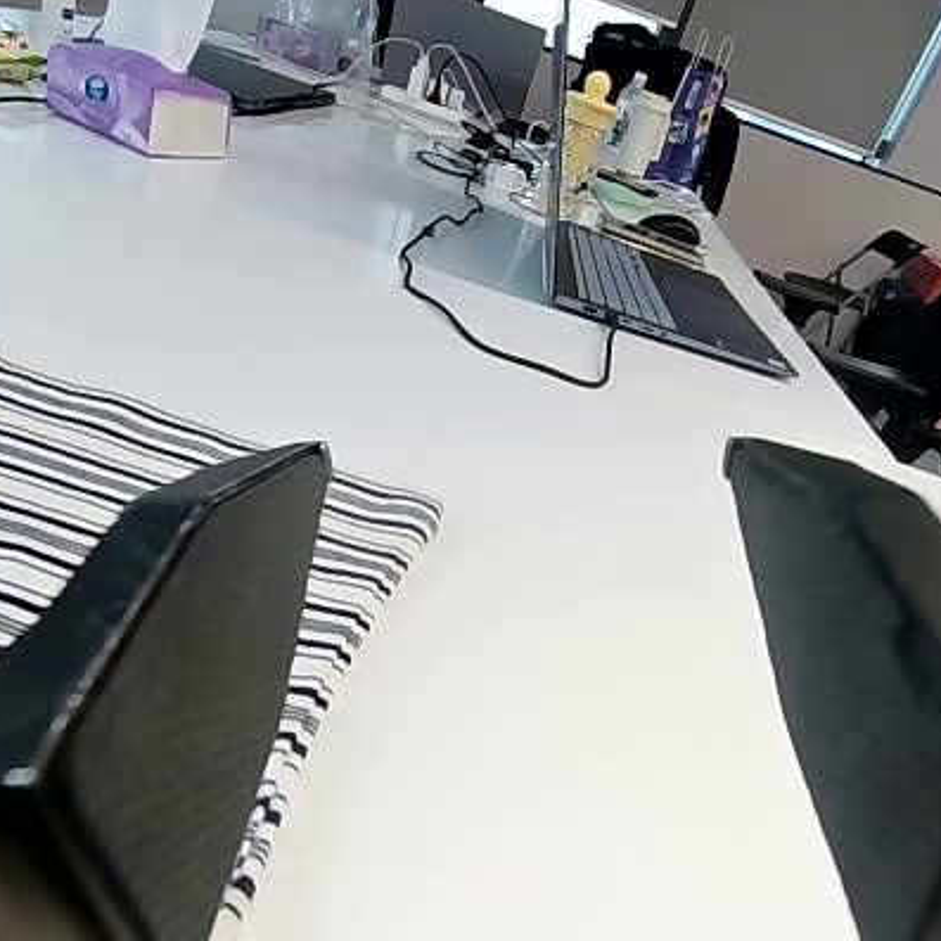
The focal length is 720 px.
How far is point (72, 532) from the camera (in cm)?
25.0
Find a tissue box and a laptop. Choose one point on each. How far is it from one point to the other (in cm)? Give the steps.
Tissue box: pixel (122, 93), depth ~ 61.9 cm
Laptop: pixel (622, 299), depth ~ 67.9 cm
Offset in the image plane ~ 46.7 cm
Depth offset = 67.9 - 61.9 = 6.0 cm
Distance = sqrt(offset in the image plane**2 + depth offset**2) = sqrt(46.7**2 + 6.0**2) = 47.1 cm
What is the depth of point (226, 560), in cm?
7.1
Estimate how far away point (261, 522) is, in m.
0.080
